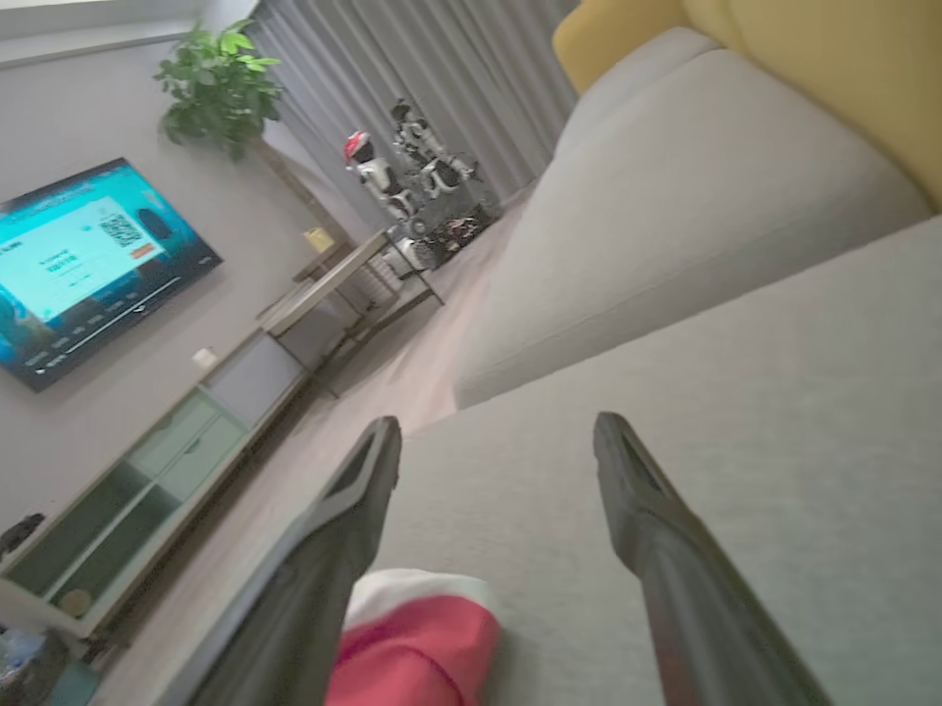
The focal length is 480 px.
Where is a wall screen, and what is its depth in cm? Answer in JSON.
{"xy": [48, 265], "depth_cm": 208.3}
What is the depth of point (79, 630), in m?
1.690
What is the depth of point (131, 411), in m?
2.185
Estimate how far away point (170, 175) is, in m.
2.764
